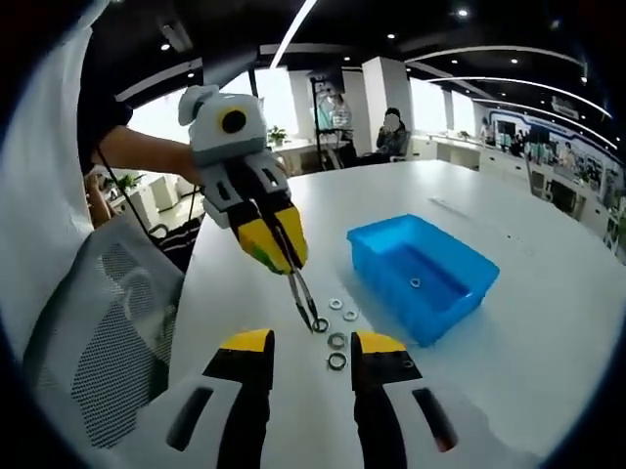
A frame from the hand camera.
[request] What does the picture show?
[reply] A hand-held gripper with thin tips reaches toward small metal rings beside a plastic bin on a table, in an office with people in the background.
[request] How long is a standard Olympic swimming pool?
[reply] An Olympic swimming pool is 50 metres long.
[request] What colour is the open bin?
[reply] The open bin is blue.
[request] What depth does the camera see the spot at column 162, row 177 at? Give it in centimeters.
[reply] Close to 294.3cm.
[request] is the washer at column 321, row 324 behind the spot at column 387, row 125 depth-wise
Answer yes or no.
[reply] no
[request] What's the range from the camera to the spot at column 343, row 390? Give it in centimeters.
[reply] It's 13.8cm away.
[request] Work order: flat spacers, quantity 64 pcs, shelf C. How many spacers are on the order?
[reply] 64 pcs
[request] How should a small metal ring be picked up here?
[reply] Grip it gently by its rim with narrow tips, keeping them close to the tabletop.
